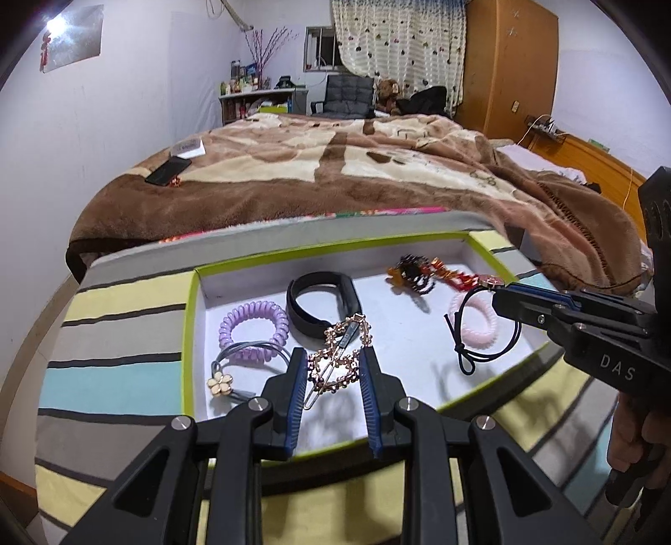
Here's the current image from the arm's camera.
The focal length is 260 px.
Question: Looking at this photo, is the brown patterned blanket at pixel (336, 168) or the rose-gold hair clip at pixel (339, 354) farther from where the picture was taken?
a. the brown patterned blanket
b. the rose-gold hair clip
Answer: a

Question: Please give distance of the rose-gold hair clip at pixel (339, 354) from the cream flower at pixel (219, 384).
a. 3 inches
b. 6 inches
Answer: a

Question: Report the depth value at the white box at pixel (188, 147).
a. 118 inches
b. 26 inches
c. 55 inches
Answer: b

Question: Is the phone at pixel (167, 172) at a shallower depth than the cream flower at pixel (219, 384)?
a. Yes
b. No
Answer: b

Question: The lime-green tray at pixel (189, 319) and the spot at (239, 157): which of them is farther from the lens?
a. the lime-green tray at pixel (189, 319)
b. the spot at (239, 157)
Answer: b

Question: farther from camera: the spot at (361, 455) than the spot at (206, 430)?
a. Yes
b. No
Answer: a

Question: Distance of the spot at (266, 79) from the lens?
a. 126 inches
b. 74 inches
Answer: b

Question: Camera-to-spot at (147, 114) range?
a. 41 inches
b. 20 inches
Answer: a

